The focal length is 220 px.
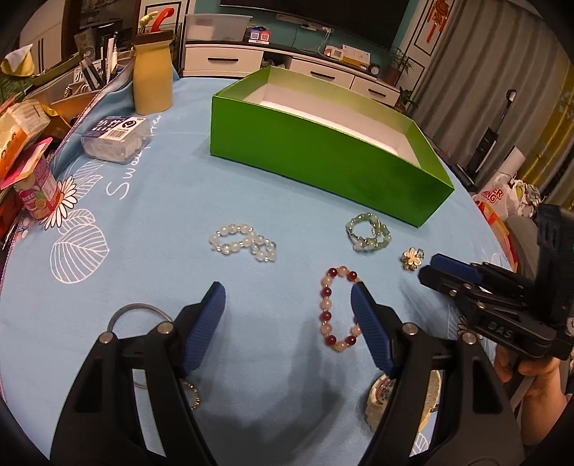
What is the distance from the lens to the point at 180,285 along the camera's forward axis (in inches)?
5.51

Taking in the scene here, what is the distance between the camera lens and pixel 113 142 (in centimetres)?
17.2

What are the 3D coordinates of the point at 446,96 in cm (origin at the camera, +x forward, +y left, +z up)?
(166.8, -180.1, 147.9)

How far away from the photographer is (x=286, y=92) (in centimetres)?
33.4

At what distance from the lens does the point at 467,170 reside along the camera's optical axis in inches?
61.30

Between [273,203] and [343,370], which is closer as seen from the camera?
[343,370]

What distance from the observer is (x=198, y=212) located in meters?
0.181

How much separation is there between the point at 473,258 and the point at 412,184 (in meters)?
0.186

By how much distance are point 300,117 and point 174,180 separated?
0.443 ft

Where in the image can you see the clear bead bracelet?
[244, 244]

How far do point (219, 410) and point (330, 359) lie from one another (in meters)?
0.083

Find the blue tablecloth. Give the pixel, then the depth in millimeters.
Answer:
(151, 215), 166 millimeters

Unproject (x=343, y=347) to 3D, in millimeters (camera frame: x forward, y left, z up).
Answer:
(137, -41, -87)

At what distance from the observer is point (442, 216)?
0.928 feet

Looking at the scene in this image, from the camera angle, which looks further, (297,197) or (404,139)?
(404,139)

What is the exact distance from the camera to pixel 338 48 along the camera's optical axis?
1.529m

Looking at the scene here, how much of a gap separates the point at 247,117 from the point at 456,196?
1.370 ft

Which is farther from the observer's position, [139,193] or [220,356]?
[139,193]

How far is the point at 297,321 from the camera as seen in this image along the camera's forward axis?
0.480 feet
